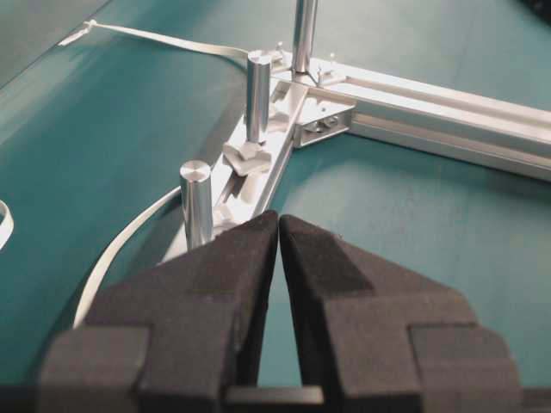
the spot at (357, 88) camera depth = 0.34 metres
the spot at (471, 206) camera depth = 0.32 metres
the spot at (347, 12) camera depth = 0.46 metres
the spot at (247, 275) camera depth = 0.10 metres
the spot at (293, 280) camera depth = 0.14 metres
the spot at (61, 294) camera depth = 0.26 metres
